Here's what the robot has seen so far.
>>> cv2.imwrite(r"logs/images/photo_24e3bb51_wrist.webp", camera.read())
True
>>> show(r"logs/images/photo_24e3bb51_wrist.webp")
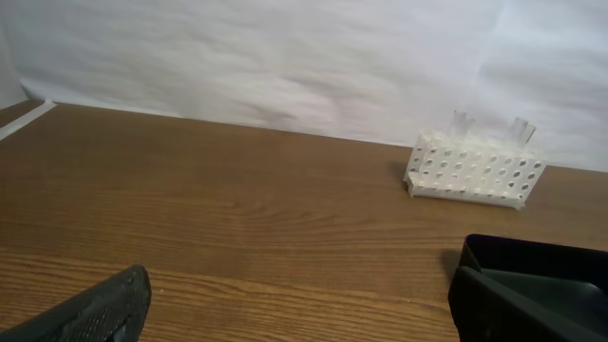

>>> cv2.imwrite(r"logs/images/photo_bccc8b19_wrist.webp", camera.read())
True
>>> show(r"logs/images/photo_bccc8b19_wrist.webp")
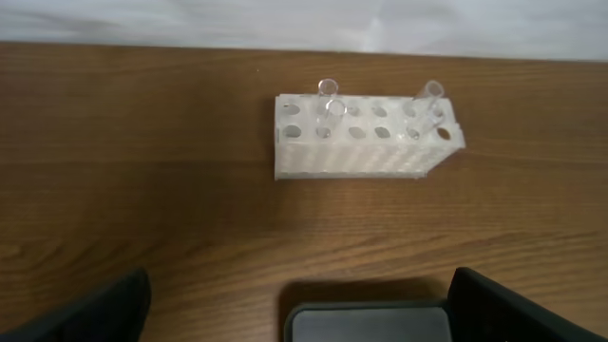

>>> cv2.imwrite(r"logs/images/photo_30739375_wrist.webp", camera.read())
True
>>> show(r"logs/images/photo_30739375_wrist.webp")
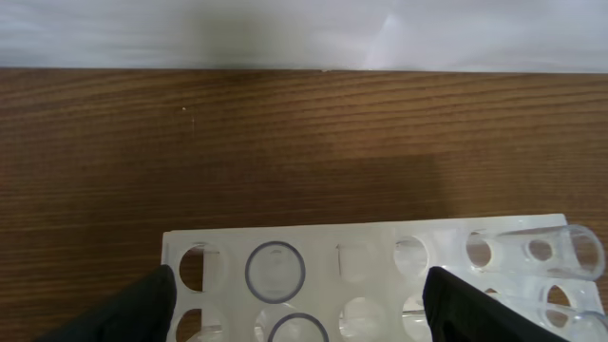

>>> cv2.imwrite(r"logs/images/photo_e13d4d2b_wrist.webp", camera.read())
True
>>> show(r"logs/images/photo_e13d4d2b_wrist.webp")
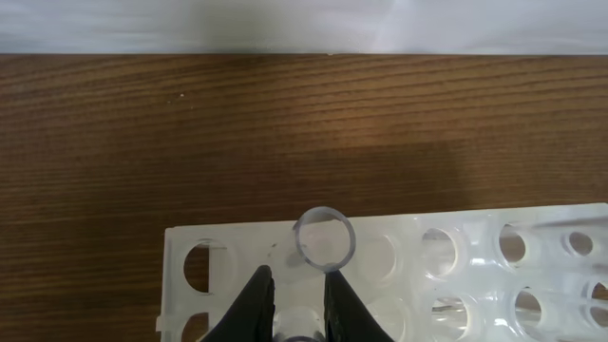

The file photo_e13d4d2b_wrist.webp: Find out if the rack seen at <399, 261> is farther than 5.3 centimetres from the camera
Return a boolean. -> True
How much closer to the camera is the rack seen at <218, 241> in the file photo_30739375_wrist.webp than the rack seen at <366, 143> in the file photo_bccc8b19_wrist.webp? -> 16.1 centimetres
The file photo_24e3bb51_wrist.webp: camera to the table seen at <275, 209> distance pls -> About 40.9 centimetres
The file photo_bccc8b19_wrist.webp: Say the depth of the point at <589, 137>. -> About 41.8 centimetres
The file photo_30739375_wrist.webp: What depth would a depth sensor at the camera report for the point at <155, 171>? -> About 22.3 centimetres
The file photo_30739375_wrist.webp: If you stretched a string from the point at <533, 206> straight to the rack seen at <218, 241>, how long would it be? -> About 24.9 centimetres
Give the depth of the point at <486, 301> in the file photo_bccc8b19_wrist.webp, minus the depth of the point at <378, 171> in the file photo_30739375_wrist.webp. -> -16.2 centimetres
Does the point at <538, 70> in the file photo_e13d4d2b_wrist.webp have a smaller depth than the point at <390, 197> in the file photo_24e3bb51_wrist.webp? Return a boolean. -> True
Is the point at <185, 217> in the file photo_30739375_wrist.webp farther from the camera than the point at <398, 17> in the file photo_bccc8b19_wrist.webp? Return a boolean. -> False
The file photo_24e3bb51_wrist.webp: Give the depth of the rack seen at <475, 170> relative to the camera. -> About 44.6 centimetres
